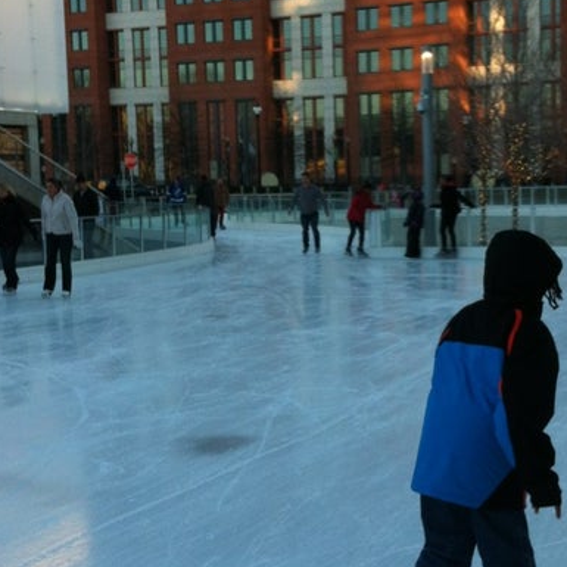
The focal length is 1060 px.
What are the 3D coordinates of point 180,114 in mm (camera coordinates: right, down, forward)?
(-7177, -11796, 73876)

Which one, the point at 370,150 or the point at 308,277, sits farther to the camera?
the point at 370,150

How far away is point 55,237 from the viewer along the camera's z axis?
1444 centimetres

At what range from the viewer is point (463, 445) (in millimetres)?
2852

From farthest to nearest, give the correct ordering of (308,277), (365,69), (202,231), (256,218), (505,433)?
(365,69) > (256,218) > (202,231) > (308,277) > (505,433)

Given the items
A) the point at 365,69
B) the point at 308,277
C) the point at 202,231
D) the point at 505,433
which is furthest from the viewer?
the point at 365,69

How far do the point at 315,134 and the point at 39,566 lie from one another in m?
69.8

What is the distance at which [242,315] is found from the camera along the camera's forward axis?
12378 millimetres

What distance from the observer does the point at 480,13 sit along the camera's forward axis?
67.0m

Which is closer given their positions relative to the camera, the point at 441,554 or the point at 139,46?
the point at 441,554

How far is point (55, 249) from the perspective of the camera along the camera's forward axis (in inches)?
574

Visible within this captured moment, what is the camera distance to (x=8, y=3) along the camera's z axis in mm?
24714

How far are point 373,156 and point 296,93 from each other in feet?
23.6

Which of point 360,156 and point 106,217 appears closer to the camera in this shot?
point 106,217

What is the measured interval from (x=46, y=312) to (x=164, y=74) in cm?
6621

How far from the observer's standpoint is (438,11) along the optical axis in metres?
67.5

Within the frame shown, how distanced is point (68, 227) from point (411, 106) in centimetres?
5704

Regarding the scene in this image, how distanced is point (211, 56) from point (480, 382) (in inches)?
2900

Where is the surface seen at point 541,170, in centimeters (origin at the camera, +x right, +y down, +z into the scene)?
(847, -373, 3477)

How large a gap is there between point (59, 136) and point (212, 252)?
59.5 metres

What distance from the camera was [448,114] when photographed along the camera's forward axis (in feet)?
208

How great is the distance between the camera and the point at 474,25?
6756 centimetres

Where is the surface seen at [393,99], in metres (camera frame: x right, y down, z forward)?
(7.33, -12.21, 70.21)
